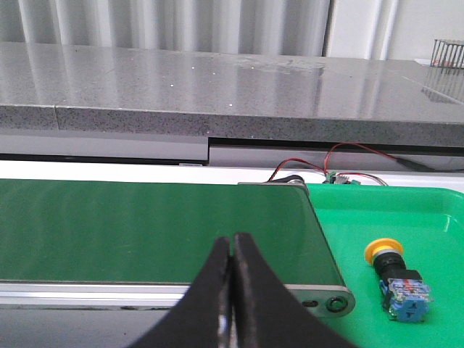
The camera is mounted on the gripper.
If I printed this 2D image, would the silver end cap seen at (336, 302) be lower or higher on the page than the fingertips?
lower
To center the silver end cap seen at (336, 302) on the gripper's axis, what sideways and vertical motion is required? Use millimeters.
right 73 millimeters / down 114 millimeters
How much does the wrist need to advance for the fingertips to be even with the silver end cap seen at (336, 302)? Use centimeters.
11 centimeters
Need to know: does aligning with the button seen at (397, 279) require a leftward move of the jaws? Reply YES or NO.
NO
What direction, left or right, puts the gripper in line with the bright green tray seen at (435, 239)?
right
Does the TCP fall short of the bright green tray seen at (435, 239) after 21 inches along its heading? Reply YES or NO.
NO
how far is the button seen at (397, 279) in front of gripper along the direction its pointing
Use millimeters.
170 millimeters
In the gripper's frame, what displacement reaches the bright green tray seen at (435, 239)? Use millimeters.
right 239 millimeters / down 162 millimeters / forward 274 millimeters
